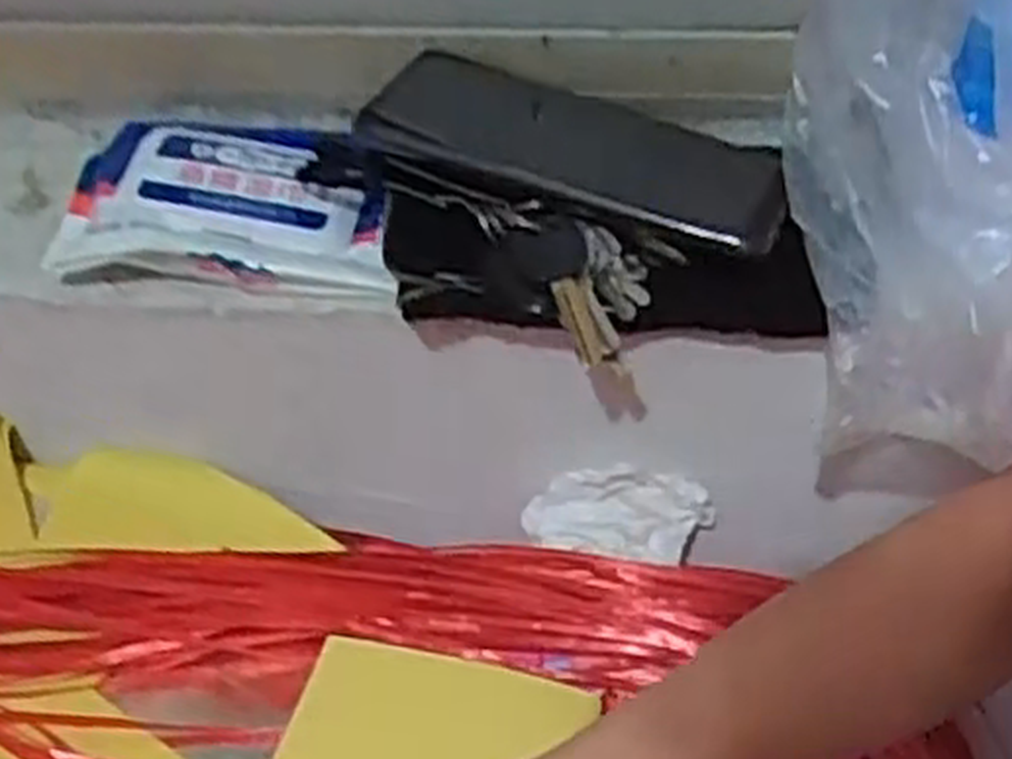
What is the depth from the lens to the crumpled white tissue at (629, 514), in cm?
57.4
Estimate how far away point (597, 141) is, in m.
0.56
